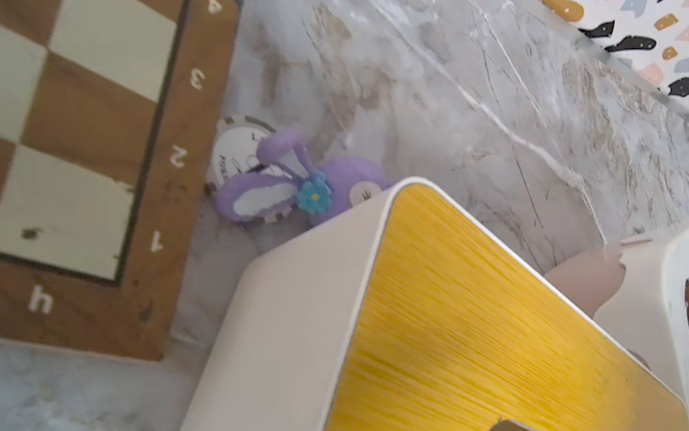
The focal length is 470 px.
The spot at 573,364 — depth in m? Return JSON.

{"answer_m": 0.144}

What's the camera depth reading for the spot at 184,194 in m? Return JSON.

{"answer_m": 0.159}

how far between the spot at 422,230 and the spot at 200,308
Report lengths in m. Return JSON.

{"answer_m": 0.100}

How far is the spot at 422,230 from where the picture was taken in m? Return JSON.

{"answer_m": 0.116}

